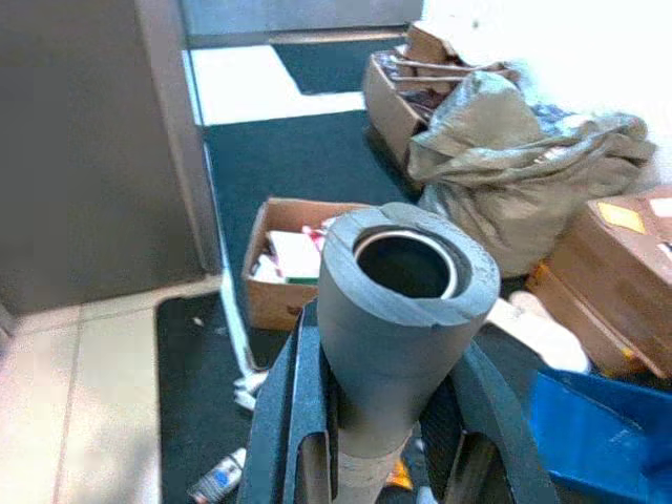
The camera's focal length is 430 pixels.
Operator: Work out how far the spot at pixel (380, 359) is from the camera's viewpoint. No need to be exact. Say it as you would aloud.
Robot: Sixty-eight millimetres.
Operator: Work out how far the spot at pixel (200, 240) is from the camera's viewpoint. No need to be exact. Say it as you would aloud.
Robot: One thousand one hundred twenty millimetres.
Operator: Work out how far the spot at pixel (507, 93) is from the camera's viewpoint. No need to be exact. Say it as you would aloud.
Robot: One thousand seventy millimetres.
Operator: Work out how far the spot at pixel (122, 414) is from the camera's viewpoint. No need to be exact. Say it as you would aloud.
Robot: Nine hundred thirty-six millimetres.
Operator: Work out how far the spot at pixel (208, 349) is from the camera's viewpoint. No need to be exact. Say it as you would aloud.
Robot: One thousand fifty-six millimetres.
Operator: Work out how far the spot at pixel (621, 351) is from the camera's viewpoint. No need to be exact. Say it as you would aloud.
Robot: Nine hundred sixty-three millimetres.
